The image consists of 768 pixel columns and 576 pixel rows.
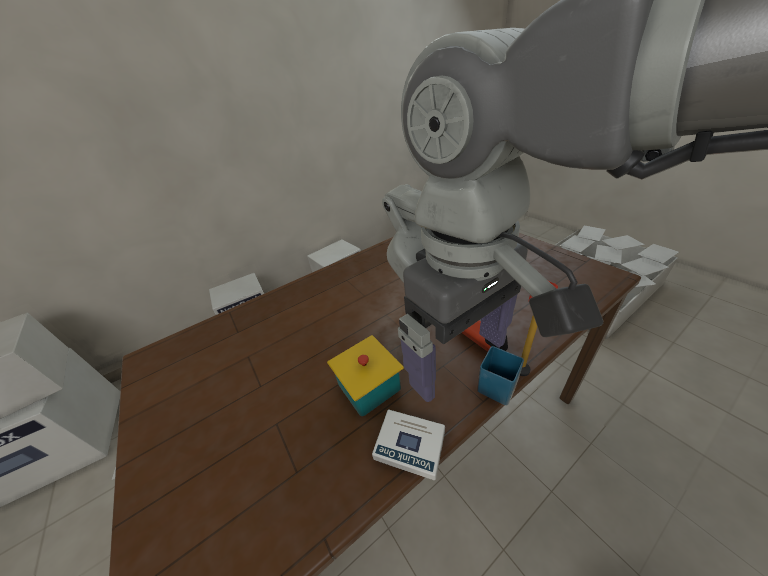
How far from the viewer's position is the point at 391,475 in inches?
24.42

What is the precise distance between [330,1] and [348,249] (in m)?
1.496

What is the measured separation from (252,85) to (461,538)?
2.413 m

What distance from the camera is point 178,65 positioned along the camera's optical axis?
1.467m

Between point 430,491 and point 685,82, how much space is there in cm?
145.5

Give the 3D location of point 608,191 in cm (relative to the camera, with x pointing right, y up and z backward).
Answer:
(182.8, 78.6, -237.8)

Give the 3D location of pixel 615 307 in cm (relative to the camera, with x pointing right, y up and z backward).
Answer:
(83.4, -7.0, -105.2)

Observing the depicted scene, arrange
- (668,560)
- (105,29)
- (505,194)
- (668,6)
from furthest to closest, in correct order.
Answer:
(105,29) > (668,560) > (505,194) > (668,6)

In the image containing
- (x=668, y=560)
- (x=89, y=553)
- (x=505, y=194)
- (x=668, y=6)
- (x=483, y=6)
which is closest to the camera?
(x=668, y=6)

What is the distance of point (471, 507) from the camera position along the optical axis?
45.77 inches

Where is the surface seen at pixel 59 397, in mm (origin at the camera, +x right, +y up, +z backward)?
(-1516, -512, -1364)

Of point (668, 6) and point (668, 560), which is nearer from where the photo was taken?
point (668, 6)

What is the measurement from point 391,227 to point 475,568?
7.666 ft

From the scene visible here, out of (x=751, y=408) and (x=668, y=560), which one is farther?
(x=751, y=408)

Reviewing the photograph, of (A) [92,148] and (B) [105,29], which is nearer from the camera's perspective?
(B) [105,29]

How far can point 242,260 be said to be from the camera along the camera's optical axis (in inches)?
82.19

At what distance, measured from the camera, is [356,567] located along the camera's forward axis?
3.479 feet

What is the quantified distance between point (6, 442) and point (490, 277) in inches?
81.31

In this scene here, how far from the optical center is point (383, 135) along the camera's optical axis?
7.485 feet

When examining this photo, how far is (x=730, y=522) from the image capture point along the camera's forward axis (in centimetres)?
104.6

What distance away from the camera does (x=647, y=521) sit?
1.072 m

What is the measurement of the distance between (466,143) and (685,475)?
5.758ft

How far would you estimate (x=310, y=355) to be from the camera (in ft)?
2.979
